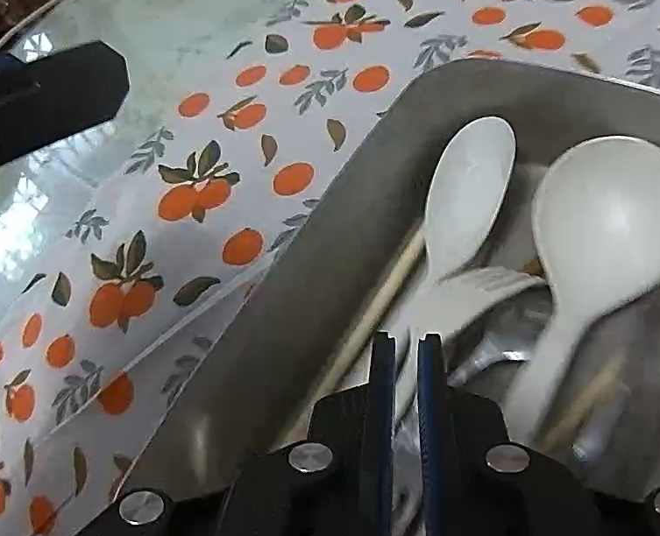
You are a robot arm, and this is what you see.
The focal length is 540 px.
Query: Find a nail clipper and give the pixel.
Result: no nail clipper visible
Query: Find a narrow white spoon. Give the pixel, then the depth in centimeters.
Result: (x=471, y=190), 19.1 centimetres
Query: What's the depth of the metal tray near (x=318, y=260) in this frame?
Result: about 17.7 centimetres
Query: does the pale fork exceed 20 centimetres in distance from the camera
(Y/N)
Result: N
